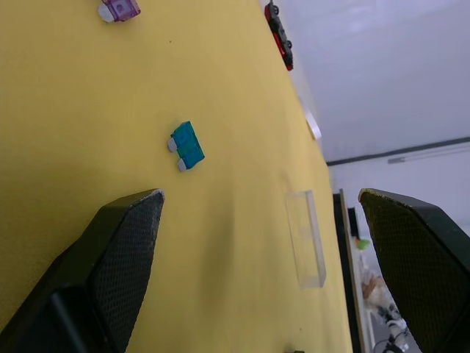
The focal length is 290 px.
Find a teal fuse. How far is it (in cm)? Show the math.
Pixel: (186, 145)
Endpoints: (176, 128), (192, 167)
Apparent size = √((192 − 176)² + (167 − 128)²) = 42 px
Physical size ≈ 1.8 cm
Depth = focal length × physical size / apparent size = 290 × 1.8 / 42 = 12.4 cm
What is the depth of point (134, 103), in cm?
10.5
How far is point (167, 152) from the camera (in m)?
0.117
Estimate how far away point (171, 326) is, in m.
0.093
